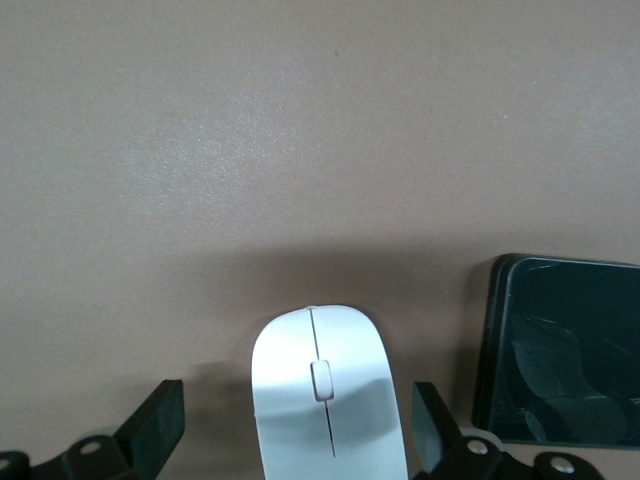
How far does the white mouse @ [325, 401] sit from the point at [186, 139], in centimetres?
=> 12.3
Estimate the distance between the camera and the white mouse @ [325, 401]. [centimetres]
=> 15.5
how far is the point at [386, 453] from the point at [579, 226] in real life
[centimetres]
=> 13.3
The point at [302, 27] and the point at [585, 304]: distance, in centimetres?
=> 17.2
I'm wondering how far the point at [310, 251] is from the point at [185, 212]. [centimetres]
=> 5.6
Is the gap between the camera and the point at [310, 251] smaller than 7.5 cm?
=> No.
